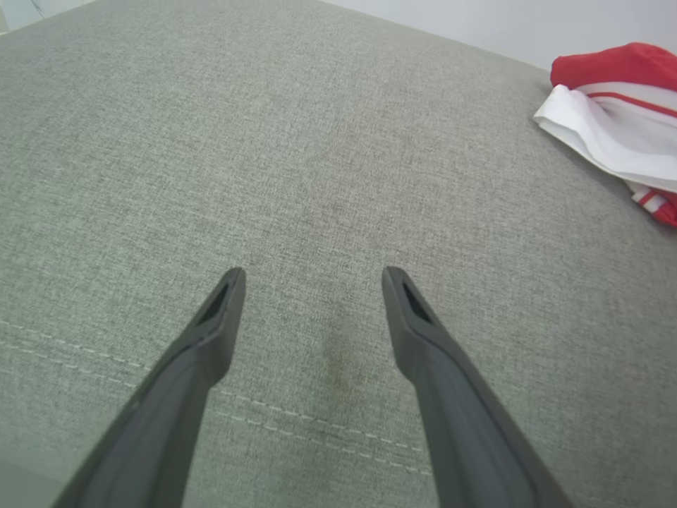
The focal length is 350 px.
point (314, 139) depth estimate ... 0.187 metres.
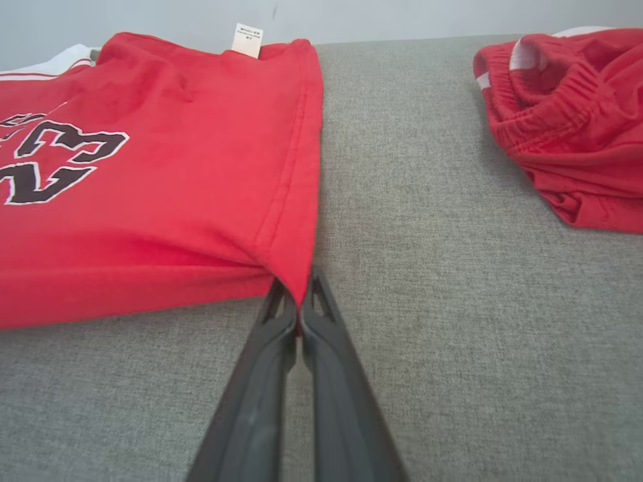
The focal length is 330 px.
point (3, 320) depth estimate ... 0.135 metres.
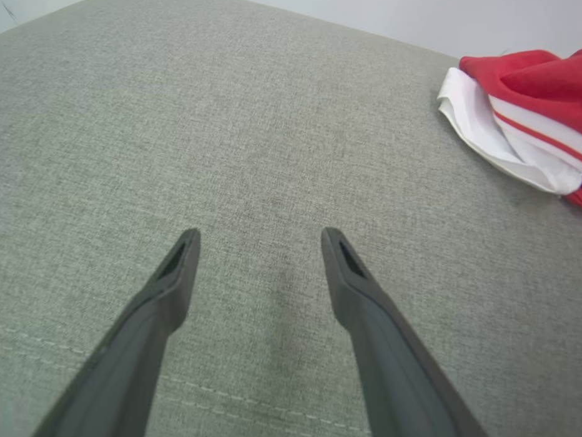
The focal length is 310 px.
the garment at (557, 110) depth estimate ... 0.219 metres.
